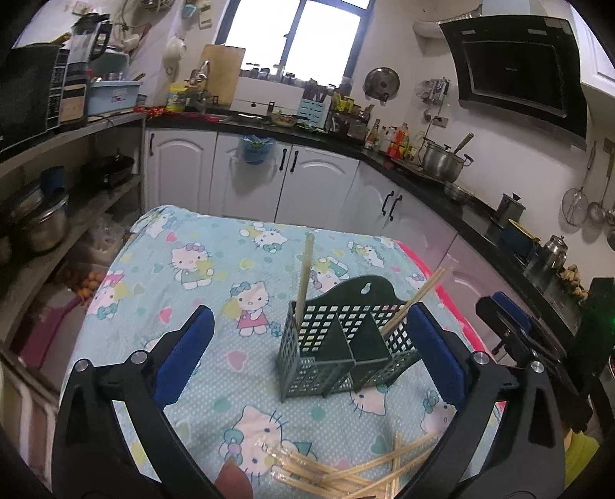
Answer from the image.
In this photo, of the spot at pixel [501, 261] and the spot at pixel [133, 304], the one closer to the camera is the spot at pixel [133, 304].
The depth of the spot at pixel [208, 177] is 1.207 meters.
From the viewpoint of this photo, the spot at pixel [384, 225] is 1.078 meters away.
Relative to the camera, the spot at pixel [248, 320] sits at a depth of 0.357 meters.
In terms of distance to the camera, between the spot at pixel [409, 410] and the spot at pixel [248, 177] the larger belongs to the spot at pixel [248, 177].
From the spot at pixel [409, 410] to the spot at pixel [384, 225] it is 0.903 meters.
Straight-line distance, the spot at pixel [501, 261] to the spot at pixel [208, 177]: 1.362 meters.
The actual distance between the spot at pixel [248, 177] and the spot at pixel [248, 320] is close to 1.056 meters.
